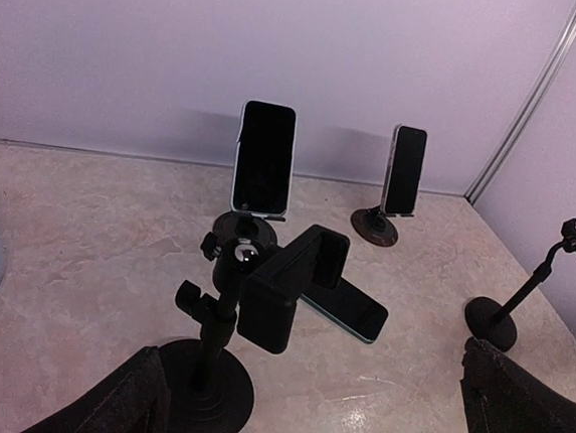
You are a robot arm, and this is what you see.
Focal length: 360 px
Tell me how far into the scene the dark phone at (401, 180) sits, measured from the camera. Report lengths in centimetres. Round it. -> Roughly 57 centimetres.
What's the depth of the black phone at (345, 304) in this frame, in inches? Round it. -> Roughly 18 inches.
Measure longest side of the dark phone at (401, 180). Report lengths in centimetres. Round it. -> Roughly 14 centimetres.
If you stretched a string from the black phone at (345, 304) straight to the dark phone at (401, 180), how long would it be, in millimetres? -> Roughly 228 millimetres.
